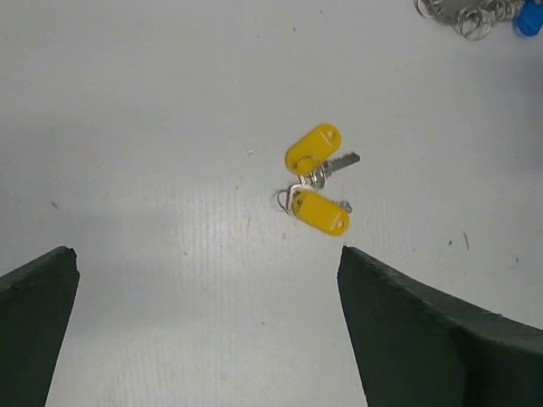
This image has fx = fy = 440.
Input: What's the fingertip-to-target distance if the target is the yellow key at (321, 143)? No need to be exact.
Output: Distance is 8 inches.
Input: What's the fingertip-to-target distance if the target is the blue-capped key at (534, 15)? No need to be exact.
Output: Distance is 16 inches.
